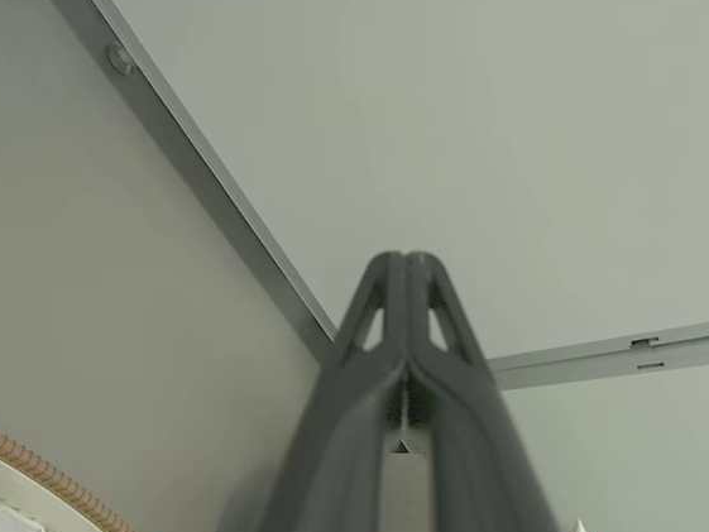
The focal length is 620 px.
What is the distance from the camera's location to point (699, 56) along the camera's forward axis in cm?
59.1

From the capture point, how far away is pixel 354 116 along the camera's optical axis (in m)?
0.715

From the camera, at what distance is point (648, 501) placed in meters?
1.058

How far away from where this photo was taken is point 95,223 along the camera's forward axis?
0.714m

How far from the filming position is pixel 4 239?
1.996 ft

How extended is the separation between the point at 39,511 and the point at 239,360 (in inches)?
17.12

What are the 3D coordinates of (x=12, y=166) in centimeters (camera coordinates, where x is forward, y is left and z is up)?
(63.8, 34.4, 10.1)

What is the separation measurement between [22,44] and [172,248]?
0.923 ft

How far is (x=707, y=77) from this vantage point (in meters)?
0.601

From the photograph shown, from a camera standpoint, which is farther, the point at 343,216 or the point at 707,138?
the point at 343,216

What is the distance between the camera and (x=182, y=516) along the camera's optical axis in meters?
0.709

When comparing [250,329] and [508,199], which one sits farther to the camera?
[250,329]

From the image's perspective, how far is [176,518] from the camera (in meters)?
0.698

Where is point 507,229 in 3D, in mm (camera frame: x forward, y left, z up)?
(765, -191, 46)

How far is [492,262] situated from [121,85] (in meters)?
0.527

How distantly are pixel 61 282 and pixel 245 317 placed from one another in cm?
29.9

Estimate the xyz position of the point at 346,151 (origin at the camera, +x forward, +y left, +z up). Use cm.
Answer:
(74.5, 0.8, 13.7)

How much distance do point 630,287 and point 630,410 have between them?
0.257 metres

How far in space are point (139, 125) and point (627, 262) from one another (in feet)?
2.120

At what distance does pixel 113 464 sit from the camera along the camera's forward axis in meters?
0.646

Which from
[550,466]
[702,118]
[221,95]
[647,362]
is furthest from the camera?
[550,466]

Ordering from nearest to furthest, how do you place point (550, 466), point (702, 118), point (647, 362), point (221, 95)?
point (702, 118) → point (221, 95) → point (647, 362) → point (550, 466)

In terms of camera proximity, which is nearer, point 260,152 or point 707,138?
point 707,138
